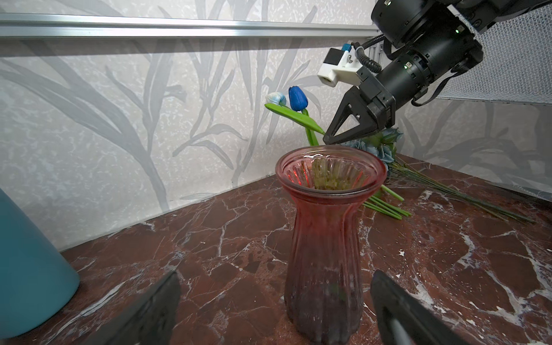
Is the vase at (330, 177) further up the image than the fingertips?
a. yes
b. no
a
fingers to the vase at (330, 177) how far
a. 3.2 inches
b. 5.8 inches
b
